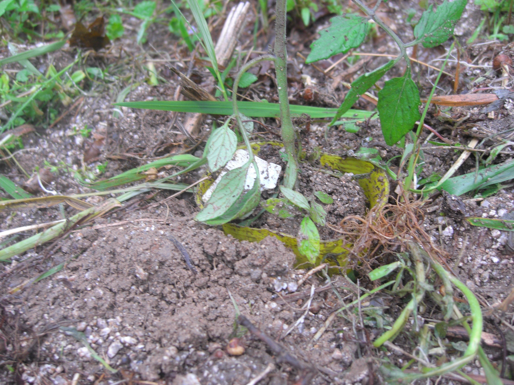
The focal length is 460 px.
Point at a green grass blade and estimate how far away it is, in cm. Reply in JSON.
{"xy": [244, 109], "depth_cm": 34.7}
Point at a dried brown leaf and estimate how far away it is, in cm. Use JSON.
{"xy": [464, 99], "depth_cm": 33.2}
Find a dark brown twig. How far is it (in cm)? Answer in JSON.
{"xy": [276, 348], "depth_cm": 24.1}
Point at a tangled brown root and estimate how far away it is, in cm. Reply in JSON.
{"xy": [386, 233], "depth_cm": 28.5}
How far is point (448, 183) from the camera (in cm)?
31.4
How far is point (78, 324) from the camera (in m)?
0.260
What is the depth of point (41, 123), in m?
0.397
